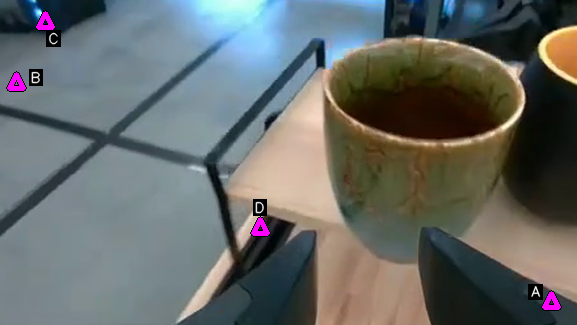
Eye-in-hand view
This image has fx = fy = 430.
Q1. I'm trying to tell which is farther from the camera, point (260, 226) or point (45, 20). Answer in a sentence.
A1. For point (260, 226) versus point (45, 20), the deeper object is point (45, 20).

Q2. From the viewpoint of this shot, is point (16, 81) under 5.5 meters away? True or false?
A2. true

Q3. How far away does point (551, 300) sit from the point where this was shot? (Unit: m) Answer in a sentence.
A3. The range from the camera to point (551, 300) is 0.06 meters.

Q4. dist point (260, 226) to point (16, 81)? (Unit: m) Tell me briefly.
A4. Straight-line distance, point (260, 226) to point (16, 81): 2.55 meters.

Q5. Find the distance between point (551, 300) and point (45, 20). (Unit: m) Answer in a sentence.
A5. The estimated distance from point (45, 20) to point (551, 300) is 3.29 meters.

